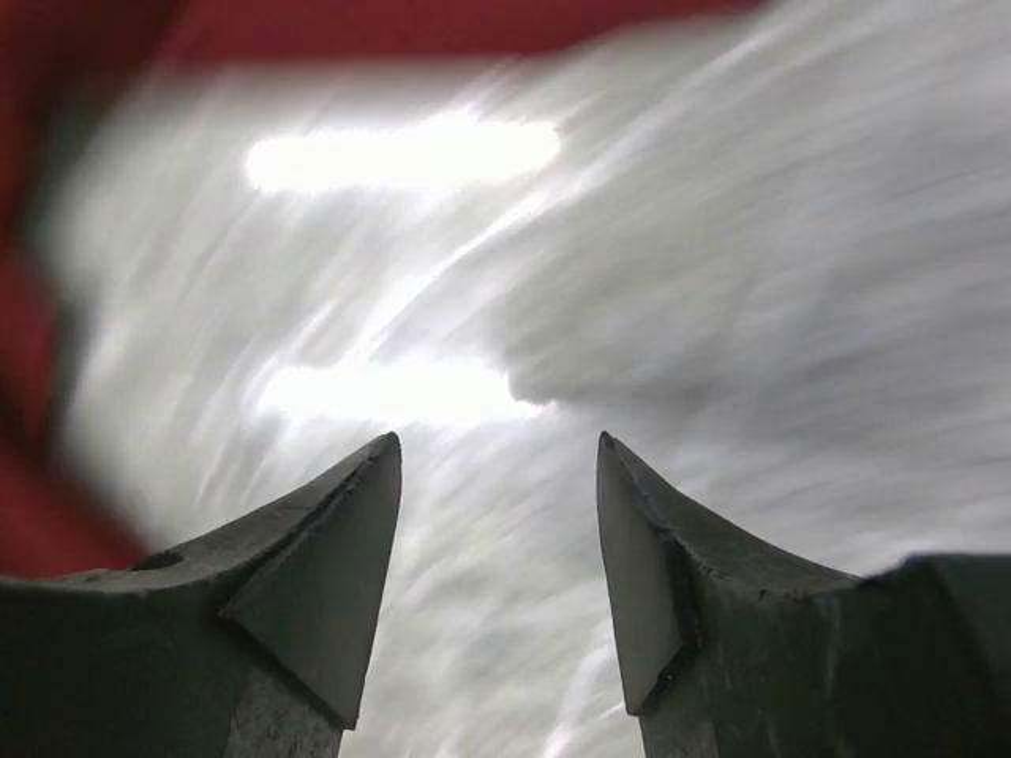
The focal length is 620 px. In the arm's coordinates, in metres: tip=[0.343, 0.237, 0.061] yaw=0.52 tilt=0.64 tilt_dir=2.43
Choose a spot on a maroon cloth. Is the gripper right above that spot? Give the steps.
Maroon cloth: pixel (60, 46)
Going straight down, the gripper lands at: (540, 393)
Error right in the picture ~ -0.150 m
Error up in the picture ~ 0.104 m
Picture right, in the arm's axes = (cos(yaw), sin(yaw)) = (cos(0.52), sin(0.52)) = (0.868, 0.497)
Picture up, in the arm's axes = (-sin(yaw), cos(yaw)) = (-0.497, 0.868)
Move = error right * picture right + error up * picture up = -0.150 * (0.868, 0.497) + 0.104 * (-0.497, 0.868) = (-0.182, 0.016) m
Target = tip + move = (0.343, 0.237) + (-0.182, 0.016) = (0.161, 0.253) m
Distance to move = sqrt((-0.182)**2 + 0.016**2) = 0.183 m
Lined up (within 0.02 m)? 0.183 >= 0.02, so no
